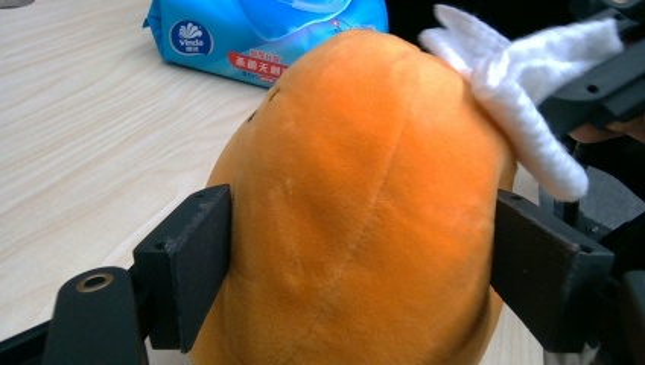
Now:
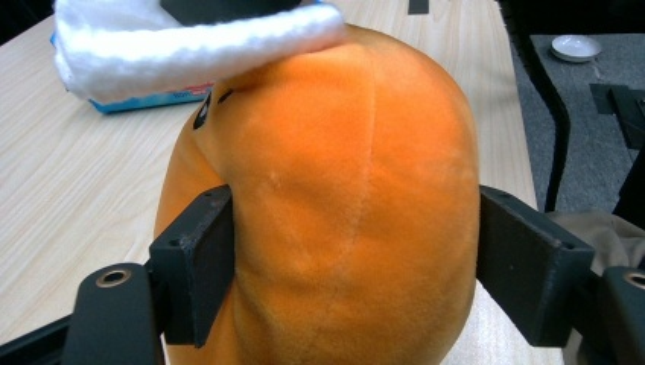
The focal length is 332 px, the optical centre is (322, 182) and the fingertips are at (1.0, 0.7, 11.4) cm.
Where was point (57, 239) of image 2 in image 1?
[95, 164]
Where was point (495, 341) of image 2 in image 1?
out of view
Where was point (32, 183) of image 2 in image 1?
[77, 100]
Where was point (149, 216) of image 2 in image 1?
[196, 177]
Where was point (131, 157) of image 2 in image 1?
[185, 113]
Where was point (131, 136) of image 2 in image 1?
[188, 93]
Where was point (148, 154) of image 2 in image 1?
[202, 117]
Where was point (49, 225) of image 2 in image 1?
[89, 148]
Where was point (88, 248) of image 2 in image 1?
[128, 185]
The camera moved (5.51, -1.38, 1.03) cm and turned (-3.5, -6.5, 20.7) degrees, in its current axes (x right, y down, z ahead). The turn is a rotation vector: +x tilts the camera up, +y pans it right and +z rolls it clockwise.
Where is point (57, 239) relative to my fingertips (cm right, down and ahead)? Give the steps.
In image 1: (95, 164)
Lens distortion: small
Corrected for the turn = (95, 164) rotated by (3.5, 6.5, -20.7) degrees = (150, 215)
Shift in x = 150 − 57 = 93 px
Pixels from centre = 150 − 322 = -172 px
Depth = (focal length × move right − pixels from centre × move ahead) ÷ shift = (332 × 5.51 − (-172) × 1.03) ÷ 93 = (1829.32 − (-177.16)) ÷ 93 = 2006.48 ÷ 93 = 21.6 cm
Right of the camera ≈ -17.5 cm
Down from the camera ≈ 3.7 cm
Offset = (right, down, depth) − fingertips = (-17.5, 3.7, 21.6) − (1.0, 0.7, 11.4) = (-18.5, 3.0, 10.2) cm
Between the fingers? no
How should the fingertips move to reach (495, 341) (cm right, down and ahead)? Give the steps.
In image 1: out of view, so can't triangulate
Estimated depth ≈ 14.4 cm
Right of the camera = (x − centre x) × depth ÷ focal length = (495 − 322) × 14.4 ÷ 332 = 7.5 cm
Down from the camera = (y − centre y) × depth ÷ focal length = (341 − 182) × 14.4 ÷ 332 = 6.9 cm
Offset = (right, down, depth) − fingertips = (7.5, 6.9, 14.4) − (1.0, 0.7, 11.4) = (6.5, 6.2, 3.0) cm
Between the fingers? no
